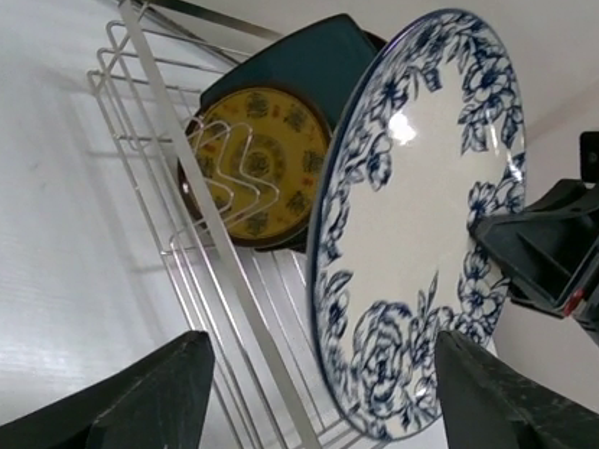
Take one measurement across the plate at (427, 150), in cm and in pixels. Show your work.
Physical span: about 20.8 cm
Edges: (373, 438), (456, 11)
Span in pixels = sqrt((456 - 373)^2 + (438 - 11)^2) = 435 px
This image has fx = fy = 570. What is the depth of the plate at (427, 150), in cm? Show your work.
Distance from the camera = focal length * physical span / span in pixels = 570 * 20.8 / 435 = 27.3 cm
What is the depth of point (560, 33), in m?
0.810
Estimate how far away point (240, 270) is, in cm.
38.7
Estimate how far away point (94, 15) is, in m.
0.541
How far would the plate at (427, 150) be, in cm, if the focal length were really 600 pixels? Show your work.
Distance from the camera = focal length * physical span / span in pixels = 600 * 20.8 / 435 = 28.7 cm
